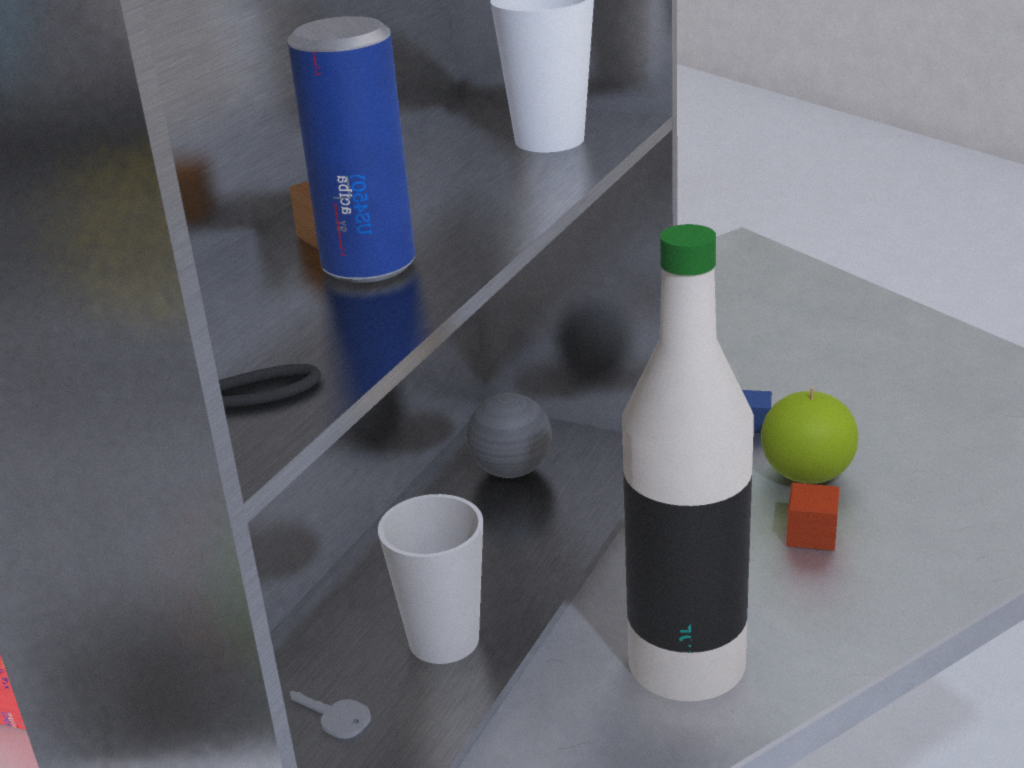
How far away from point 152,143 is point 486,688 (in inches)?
18.84

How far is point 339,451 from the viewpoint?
92.9 cm

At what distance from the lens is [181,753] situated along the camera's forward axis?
634mm

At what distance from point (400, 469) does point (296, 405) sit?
16.29 inches

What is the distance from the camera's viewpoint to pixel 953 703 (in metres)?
2.096

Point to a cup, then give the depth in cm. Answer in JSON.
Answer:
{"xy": [436, 578], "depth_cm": 80.5}

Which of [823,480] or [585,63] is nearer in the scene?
[585,63]

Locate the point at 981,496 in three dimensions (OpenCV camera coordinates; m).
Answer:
(0.355, 0.085, 0.987)

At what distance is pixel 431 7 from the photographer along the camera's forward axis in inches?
36.92

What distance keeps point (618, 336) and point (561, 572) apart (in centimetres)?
21.0

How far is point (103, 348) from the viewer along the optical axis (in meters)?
0.514

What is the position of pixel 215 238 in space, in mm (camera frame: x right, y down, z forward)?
(-174, -85, 764)

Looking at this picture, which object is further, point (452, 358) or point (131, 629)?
point (452, 358)

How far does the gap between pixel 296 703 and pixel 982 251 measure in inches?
122.48

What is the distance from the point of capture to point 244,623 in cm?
56.0

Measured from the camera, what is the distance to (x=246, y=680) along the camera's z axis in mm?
579

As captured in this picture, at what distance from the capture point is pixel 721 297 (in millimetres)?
1304

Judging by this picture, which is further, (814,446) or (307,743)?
(814,446)
